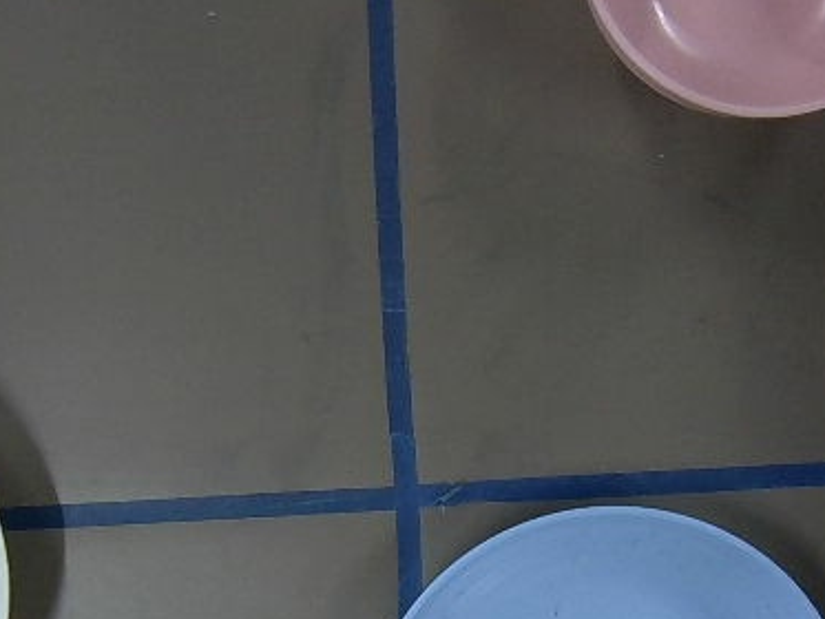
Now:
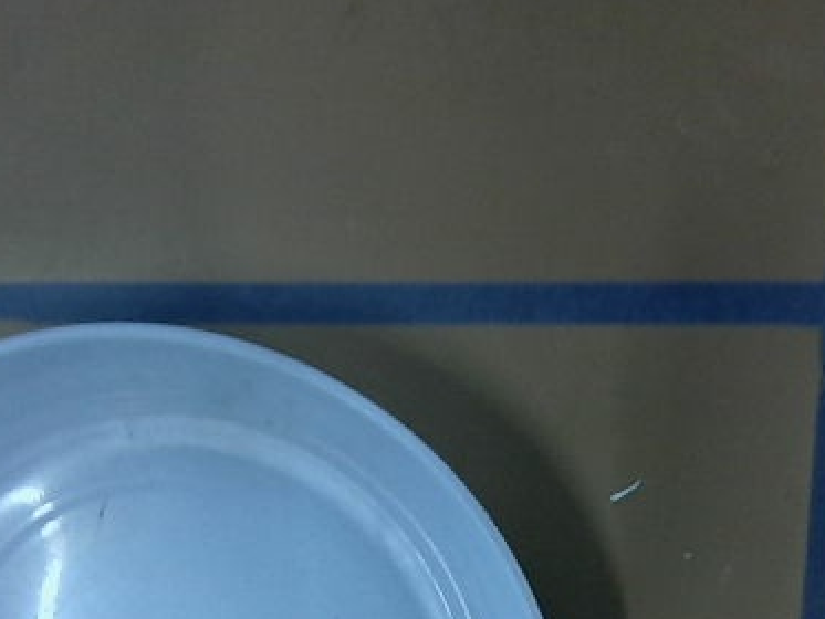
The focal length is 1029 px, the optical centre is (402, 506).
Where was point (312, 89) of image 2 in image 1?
[678, 363]
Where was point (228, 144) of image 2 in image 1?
[629, 395]
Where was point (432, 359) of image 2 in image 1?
[748, 509]
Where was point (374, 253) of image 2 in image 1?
[714, 452]
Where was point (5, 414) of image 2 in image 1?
[512, 559]
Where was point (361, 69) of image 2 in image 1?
[705, 352]
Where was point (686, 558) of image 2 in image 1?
out of view
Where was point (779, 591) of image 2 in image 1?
out of view
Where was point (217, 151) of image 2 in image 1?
[623, 399]
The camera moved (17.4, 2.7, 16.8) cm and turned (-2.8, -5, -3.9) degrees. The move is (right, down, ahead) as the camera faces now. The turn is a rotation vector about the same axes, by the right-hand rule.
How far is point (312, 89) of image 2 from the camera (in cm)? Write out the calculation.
In image 1: (678, 363)
Lens distortion: small
Corrected for the turn = (678, 363) rotated by (2.8, 5, 3.9) degrees = (791, 330)
Disparity in x = 791 - 312 = 479 px
Pixels from centre = 791 - 402 = 389 px
Depth = (focal length × move right - pixels from centre × move ahead) / disparity = (1029 × 17.4 - 389 × 16.8) / 479 = (17904.6 - 6535.2) / 479 = 11369.4 / 479 = 23.7 cm
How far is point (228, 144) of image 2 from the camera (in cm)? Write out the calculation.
In image 1: (629, 395)
Lens distortion: small
Corrected for the turn = (629, 395) rotated by (2.8, 5, 3.9) degrees = (736, 360)
Disparity in x = 736 - 228 = 508 px
Pixels from centre = 736 - 402 = 334 px
Depth = (focal length × move right - pixels from centre × move ahead) / disparity = (1029 × 17.4 - 334 × 16.8) / 508 = (17904.6 - 5611.2) / 508 = 12293.4 / 508 = 24.2 cm
